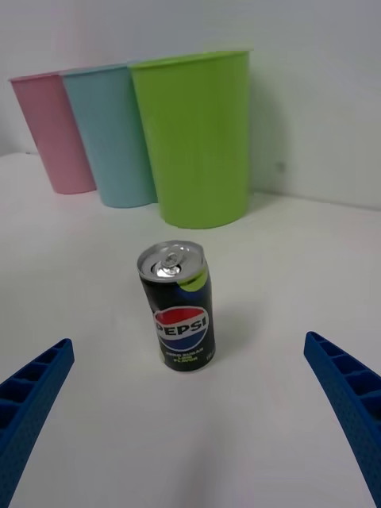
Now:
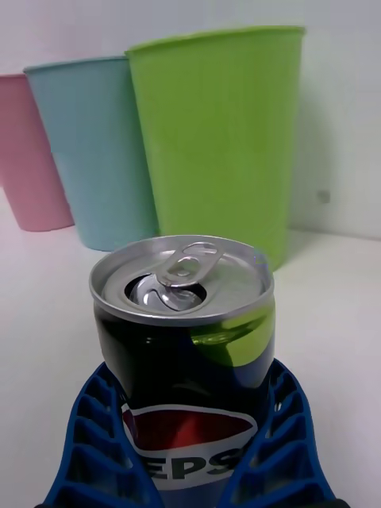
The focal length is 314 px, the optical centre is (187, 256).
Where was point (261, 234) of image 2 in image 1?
[222, 193]
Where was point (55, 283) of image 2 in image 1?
[84, 229]
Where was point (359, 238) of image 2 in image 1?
[305, 199]
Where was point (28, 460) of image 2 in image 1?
[72, 312]
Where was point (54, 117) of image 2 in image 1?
[81, 110]
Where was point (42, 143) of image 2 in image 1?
[71, 126]
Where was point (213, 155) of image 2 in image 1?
[184, 139]
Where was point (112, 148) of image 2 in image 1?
[121, 132]
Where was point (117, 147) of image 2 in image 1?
[125, 131]
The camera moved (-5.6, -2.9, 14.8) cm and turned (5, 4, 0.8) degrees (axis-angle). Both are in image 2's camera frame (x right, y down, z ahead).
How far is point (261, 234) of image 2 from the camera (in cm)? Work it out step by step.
Same point in image 1: (222, 193)
Lens distortion: small
Corrected for the turn = (222, 193) rotated by (-5, -4, -0.8) degrees = (199, 221)
Shift in x = 199 - 261 = -62 px
Pixels from centre = 199 - 187 = 12 px
Depth = (focal length * move right - pixels from centre * move ahead) / shift = (314 * (-5.6) - 12 * 14.8) / (-62) = (-1758.4 - 177.6) / (-62) = -1936 / (-62) = 31.2 cm
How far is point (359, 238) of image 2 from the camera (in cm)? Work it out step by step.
Same point in image 1: (305, 199)
Lens distortion: small
Corrected for the turn = (305, 199) rotated by (-5, -4, -0.8) degrees = (279, 226)
Shift in x = 279 - 359 = -80 px
Pixels from centre = 279 - 187 = 92 px
Depth = (focal length * move right - pixels from centre * move ahead) / shift = (314 * (-5.6) - 92 * 14.8) / (-80) = (-1758.4 - 1361.6) / (-80) = -3120 / (-80) = 39.0 cm
